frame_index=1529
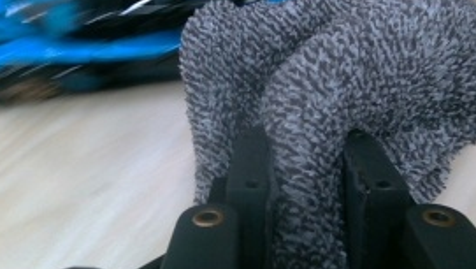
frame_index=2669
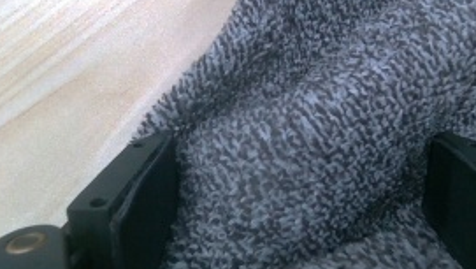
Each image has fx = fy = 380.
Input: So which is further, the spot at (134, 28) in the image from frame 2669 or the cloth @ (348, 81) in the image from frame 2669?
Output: The spot at (134, 28) in the image from frame 2669
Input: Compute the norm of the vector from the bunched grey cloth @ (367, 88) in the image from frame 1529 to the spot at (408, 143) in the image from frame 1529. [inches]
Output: 0.8 inches
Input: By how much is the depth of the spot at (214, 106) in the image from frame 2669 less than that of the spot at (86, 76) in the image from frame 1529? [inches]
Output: 2.1 inches
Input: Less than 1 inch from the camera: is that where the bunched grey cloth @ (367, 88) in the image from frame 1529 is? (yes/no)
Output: No
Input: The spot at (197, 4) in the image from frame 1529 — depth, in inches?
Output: 6.0 inches
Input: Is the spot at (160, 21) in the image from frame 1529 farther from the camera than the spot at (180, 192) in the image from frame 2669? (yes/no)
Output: Yes
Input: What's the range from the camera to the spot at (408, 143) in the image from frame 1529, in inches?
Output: 3.5 inches
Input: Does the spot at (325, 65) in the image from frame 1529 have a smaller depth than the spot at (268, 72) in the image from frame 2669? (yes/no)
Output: Yes
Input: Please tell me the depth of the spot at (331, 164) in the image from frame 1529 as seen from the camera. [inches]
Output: 3.0 inches
